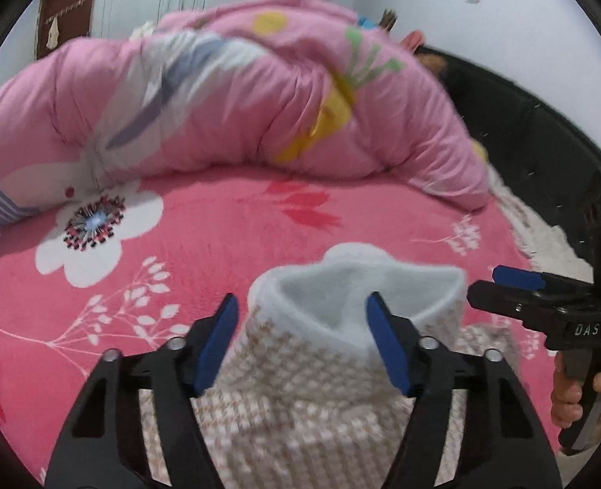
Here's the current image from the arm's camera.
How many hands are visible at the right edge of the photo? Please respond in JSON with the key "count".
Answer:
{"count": 1}
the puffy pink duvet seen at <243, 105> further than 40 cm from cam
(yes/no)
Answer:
no
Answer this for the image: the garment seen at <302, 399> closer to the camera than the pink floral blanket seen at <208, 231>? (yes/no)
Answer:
yes
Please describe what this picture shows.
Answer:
A black gripper with blue pads is positioned over a beige and white textured garment with a fluffy white collar, which lies on a pink floral bed with a puffy pink duvet behind it.
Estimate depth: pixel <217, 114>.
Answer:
29 cm
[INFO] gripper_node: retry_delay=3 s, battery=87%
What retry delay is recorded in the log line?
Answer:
The recorded retry delay is 3 s.
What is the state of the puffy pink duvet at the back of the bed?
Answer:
Bunched up
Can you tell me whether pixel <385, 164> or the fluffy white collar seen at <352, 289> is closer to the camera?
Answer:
the fluffy white collar seen at <352, 289>
